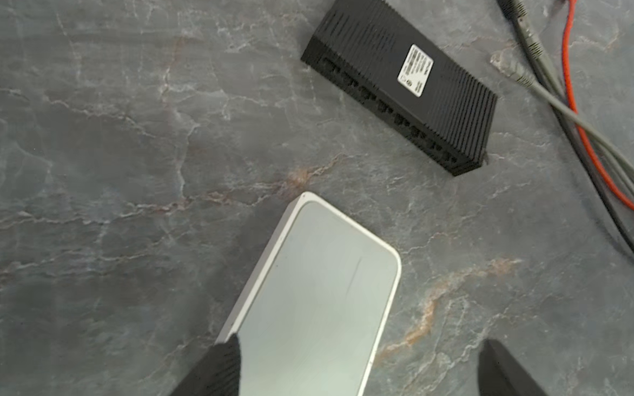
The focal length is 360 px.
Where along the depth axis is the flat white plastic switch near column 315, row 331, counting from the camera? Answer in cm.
About 18 cm from the camera.

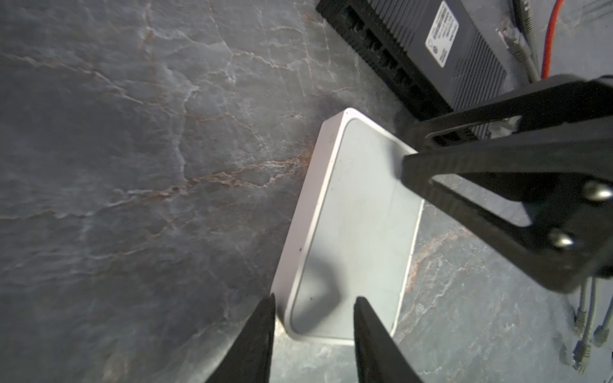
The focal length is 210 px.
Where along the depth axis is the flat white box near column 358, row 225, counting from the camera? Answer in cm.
About 11 cm from the camera.

